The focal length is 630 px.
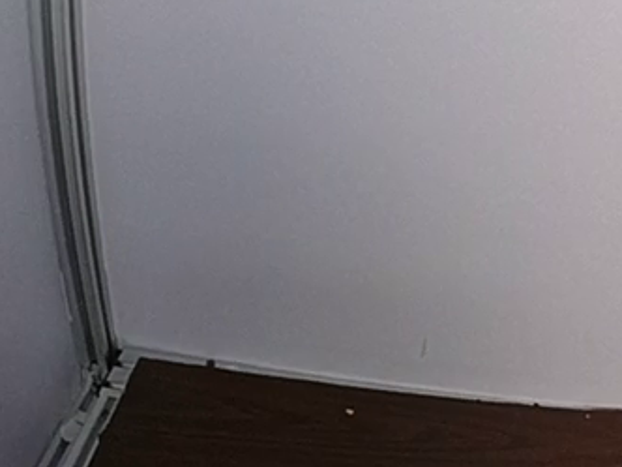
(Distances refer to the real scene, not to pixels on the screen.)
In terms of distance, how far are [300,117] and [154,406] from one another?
0.891ft

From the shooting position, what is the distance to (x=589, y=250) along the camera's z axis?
481 mm

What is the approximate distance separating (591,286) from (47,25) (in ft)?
1.591

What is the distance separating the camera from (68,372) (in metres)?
0.562

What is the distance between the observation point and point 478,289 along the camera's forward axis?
513mm

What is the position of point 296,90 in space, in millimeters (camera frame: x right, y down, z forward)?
(-11, -106, 463)

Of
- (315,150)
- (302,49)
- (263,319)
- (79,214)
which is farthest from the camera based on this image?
(263,319)

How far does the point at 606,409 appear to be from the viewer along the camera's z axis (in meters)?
0.536

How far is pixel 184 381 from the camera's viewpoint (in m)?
0.549

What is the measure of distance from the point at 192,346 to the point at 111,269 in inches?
4.14

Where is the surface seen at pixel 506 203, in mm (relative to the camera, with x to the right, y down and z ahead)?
(152, -25, 476)

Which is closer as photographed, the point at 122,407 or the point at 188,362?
the point at 122,407

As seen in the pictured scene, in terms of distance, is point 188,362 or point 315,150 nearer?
point 315,150

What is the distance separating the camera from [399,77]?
1.468 ft

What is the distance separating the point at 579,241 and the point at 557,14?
0.184m

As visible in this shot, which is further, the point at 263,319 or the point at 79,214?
the point at 263,319

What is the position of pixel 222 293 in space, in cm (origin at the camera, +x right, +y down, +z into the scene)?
(-7.9, 5.2, 55.2)

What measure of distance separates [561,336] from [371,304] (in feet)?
0.563

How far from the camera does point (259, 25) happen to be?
445 mm

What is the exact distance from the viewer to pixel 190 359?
588 mm

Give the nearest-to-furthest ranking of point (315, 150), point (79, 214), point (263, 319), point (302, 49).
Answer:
point (302, 49) < point (315, 150) < point (79, 214) < point (263, 319)

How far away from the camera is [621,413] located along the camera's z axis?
531 millimetres

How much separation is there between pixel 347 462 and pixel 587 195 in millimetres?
286
